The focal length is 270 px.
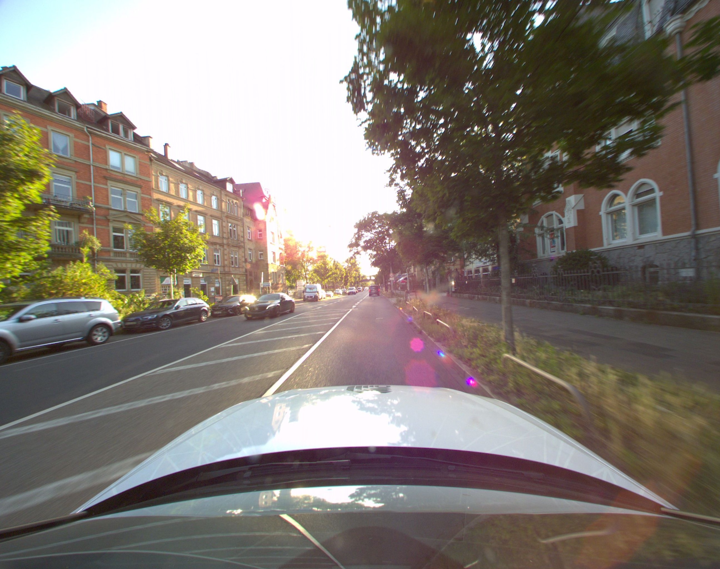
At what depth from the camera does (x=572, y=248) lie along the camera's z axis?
15.8 m

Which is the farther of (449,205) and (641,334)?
(641,334)

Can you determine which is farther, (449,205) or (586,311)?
(586,311)

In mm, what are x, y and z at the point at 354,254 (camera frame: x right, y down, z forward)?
(-1569, -4189, 40540)

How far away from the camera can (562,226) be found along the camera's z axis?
57.3ft

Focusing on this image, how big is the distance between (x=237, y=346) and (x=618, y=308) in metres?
10.3

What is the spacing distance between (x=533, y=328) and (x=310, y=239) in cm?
6277

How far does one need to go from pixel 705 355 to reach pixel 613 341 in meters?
1.23

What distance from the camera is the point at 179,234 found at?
15720 mm

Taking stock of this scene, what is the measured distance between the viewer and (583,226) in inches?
610

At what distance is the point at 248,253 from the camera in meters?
43.1

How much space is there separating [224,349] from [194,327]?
7.50m

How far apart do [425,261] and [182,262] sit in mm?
14992

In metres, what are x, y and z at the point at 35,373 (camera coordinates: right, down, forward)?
(-7.15, 1.94, 5.84)

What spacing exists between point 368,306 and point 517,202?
52.8 ft

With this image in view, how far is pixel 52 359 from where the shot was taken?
290 inches

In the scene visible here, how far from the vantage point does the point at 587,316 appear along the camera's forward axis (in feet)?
26.5

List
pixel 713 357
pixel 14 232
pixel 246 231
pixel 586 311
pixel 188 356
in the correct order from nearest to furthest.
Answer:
pixel 713 357 → pixel 188 356 → pixel 586 311 → pixel 14 232 → pixel 246 231

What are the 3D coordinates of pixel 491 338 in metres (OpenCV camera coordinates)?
(2.80, 1.21, 5.94)

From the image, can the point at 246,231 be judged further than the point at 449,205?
Yes

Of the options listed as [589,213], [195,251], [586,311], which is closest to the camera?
[586,311]

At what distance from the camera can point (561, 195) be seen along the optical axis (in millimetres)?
4844

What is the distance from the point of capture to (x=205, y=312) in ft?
51.4
